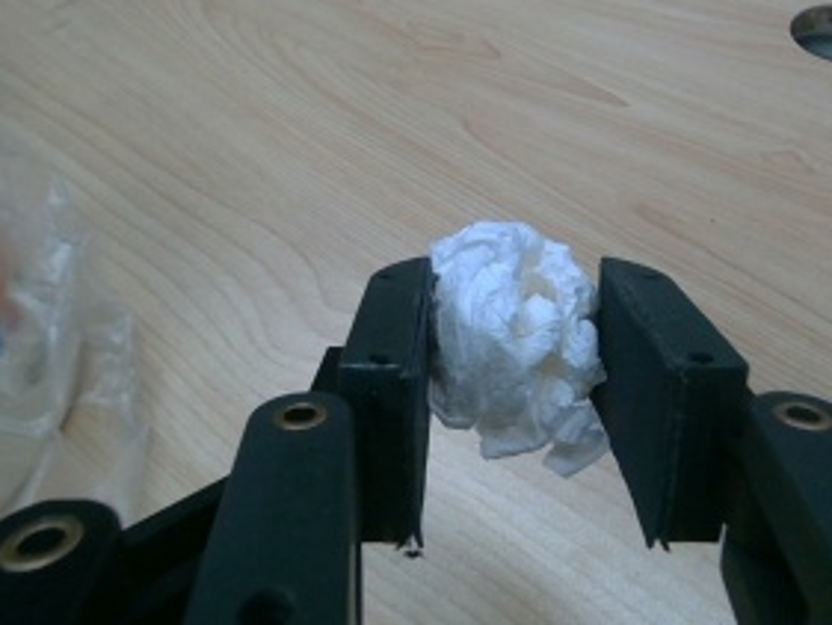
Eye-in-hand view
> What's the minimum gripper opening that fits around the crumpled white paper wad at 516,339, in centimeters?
2.3 centimeters
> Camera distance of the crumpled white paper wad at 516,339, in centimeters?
9.1 centimeters
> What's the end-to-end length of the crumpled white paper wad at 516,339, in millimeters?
37 millimeters
